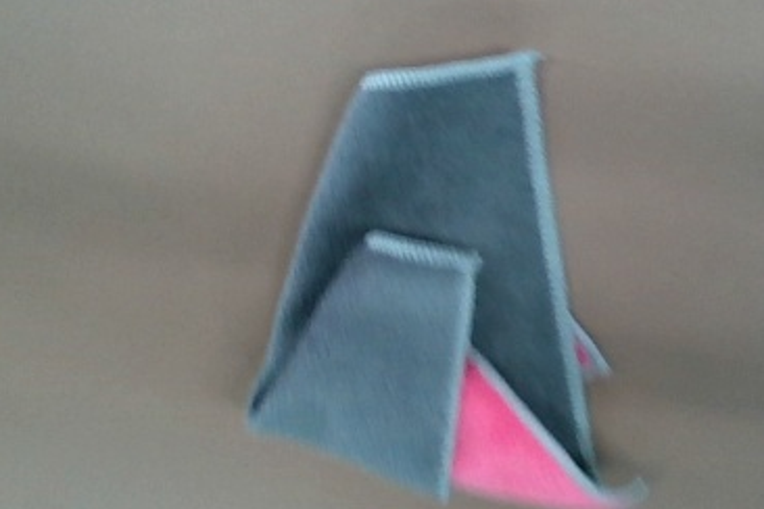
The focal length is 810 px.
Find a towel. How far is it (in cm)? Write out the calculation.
Location: (431, 357)
Opposite edges: (358, 88), (452, 486)
Apparent size = √((452 − 358)² + (486 − 88)²) = 409 px
Actual size ≈ 17.3 cm
Depth = focal length × actual size ÷ apparent size = 810 × 17.3 ÷ 409 = 34.3 cm
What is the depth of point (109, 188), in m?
0.332
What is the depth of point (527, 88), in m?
0.303
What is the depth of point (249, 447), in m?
0.375
